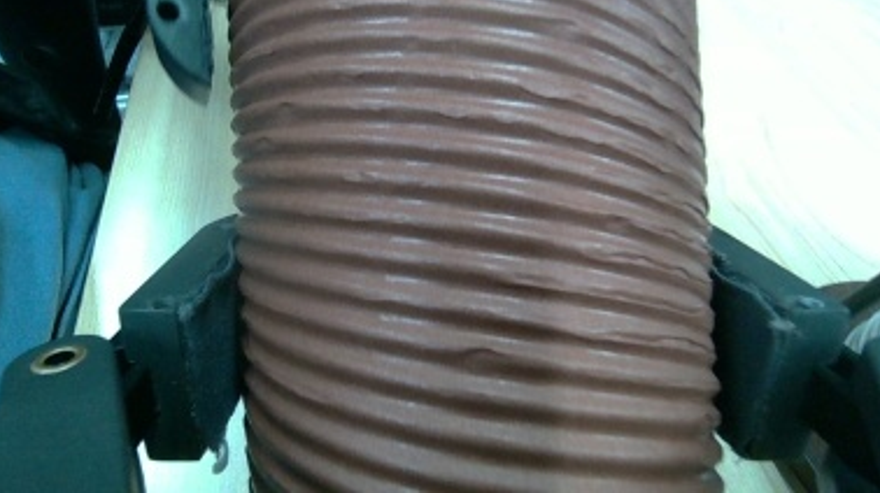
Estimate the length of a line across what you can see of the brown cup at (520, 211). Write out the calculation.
Real size ~ 6.5 cm
Endpoints: (240, 221), (703, 206)
Apparent size = sqrt((703 - 240)**2 + (221 - 206)**2) = 463 px
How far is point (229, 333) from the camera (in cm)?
7.4
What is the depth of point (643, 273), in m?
0.060
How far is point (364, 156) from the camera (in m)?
0.060
